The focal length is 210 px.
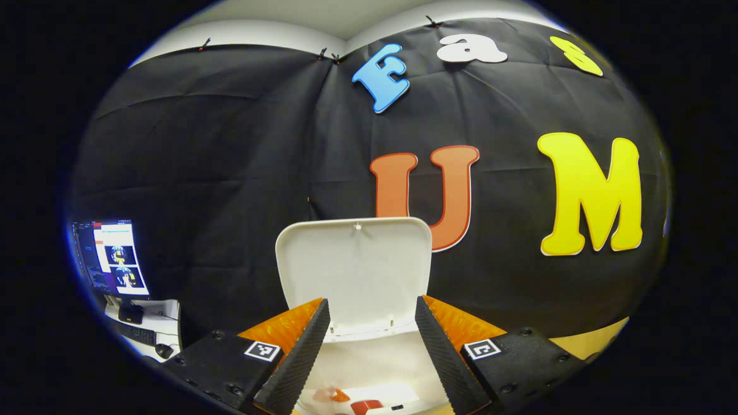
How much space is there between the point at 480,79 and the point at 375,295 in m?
0.62

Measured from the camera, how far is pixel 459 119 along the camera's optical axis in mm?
435

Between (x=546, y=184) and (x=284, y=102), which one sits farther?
(x=284, y=102)

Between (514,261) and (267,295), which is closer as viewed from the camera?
(514,261)

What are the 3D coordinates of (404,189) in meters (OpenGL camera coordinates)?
(0.095, 0.054, -0.534)

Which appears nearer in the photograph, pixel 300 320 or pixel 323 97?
pixel 300 320

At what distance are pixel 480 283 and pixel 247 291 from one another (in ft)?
2.51

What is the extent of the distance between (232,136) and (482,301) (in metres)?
0.97

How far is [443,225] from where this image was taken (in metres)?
0.47

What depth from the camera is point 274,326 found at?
0.09 meters

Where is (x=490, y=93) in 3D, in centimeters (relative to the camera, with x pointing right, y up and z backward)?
(30.7, 34.1, -37.1)

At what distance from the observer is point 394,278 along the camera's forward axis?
239 millimetres

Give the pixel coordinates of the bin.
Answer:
(366,367)

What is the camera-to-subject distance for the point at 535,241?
32.3cm

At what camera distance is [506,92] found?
34.1cm

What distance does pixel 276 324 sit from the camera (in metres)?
0.09

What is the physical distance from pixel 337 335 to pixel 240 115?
80.7cm

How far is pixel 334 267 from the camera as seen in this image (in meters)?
0.22
